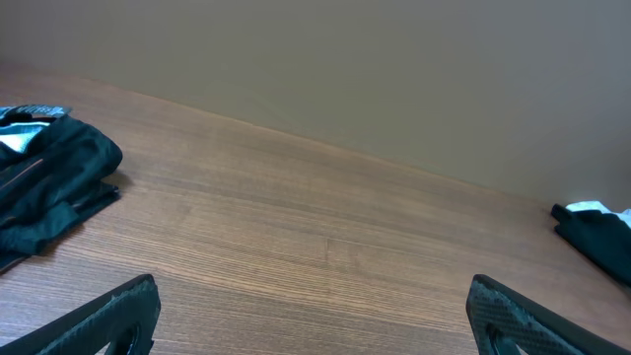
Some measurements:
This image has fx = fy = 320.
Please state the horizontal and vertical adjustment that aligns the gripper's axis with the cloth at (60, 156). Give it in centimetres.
Move 25.4cm to the left and 4.7cm down.
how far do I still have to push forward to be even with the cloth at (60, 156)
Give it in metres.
Roughly 0.221m.
